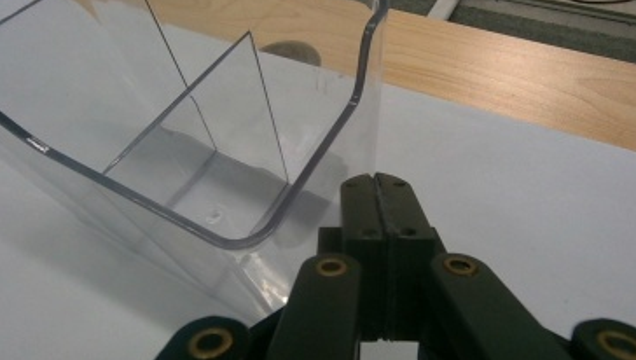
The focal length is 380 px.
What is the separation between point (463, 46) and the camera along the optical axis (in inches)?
10.02

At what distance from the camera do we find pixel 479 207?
163 millimetres

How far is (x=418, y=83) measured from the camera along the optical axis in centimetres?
23.9

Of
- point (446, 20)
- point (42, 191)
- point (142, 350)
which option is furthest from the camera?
point (446, 20)

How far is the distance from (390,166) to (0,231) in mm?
179

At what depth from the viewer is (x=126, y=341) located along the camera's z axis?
0.475 ft

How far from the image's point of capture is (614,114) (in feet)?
0.694

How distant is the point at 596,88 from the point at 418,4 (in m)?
1.249

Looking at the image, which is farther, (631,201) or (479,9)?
(479,9)

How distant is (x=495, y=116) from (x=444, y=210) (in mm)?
64

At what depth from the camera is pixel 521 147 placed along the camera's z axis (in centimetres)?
17.8

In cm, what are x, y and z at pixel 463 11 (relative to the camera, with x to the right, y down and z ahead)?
(49.9, -57.6, 127.3)

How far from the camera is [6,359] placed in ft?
0.477

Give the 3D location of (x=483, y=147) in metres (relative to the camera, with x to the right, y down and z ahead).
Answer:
(0.080, -0.016, 0.180)

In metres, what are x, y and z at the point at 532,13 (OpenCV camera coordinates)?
(0.725, -0.565, 1.246)

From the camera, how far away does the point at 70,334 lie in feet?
0.487

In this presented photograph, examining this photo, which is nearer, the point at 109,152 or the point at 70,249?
the point at 70,249

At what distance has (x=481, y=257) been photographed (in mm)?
150

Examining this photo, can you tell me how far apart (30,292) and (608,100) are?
0.311 m

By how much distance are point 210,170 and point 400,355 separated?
119 millimetres

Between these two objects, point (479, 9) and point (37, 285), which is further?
point (479, 9)

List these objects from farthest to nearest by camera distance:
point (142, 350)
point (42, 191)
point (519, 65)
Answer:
point (519, 65), point (42, 191), point (142, 350)
